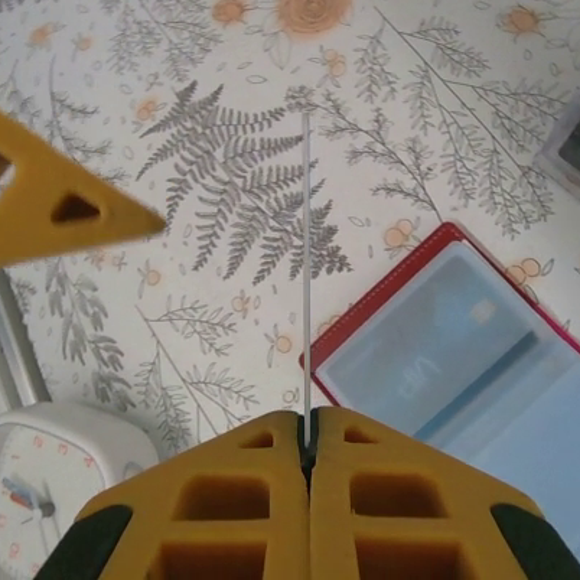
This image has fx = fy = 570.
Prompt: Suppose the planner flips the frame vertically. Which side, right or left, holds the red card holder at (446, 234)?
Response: Right

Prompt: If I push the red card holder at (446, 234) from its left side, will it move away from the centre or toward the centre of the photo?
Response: Away from the centre

